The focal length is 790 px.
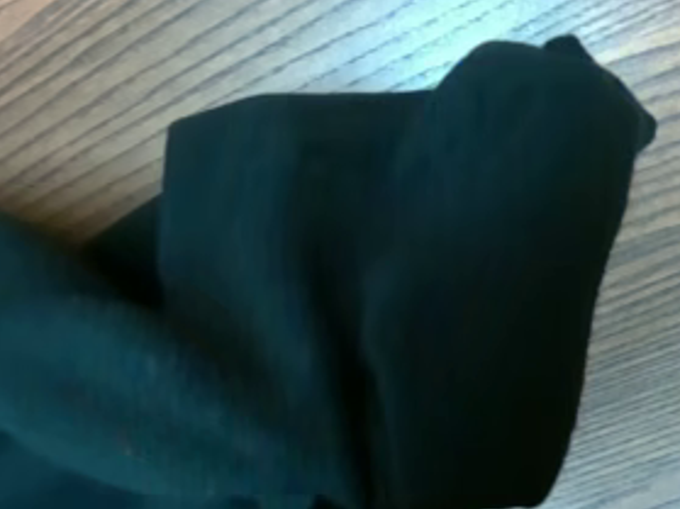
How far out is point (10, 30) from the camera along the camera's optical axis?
1.142ft

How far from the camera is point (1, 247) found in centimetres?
33.8

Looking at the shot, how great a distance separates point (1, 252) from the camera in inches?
13.24

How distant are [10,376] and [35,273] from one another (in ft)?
0.137

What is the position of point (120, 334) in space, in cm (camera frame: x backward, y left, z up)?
(-29.8, 8.1, -3.0)

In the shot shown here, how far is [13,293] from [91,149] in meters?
0.069

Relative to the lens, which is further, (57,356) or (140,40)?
(140,40)

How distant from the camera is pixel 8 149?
1.167ft

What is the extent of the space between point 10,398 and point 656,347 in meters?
0.253

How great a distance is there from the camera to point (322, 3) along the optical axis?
315mm

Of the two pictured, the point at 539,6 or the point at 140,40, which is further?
the point at 140,40

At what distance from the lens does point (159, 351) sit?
0.293 metres

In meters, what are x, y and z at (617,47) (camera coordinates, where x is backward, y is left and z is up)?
(-0.291, -0.105, 0.078)

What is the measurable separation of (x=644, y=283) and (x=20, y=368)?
0.244 m

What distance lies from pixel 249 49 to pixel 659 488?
24.0 cm

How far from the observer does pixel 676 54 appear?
0.286 meters

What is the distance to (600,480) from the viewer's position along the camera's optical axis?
313mm

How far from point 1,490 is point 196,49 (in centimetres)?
21.8

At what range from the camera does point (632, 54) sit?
290 millimetres

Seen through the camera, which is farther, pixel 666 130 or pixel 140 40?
pixel 140 40

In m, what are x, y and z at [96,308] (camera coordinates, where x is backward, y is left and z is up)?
(-0.306, 0.092, -0.020)
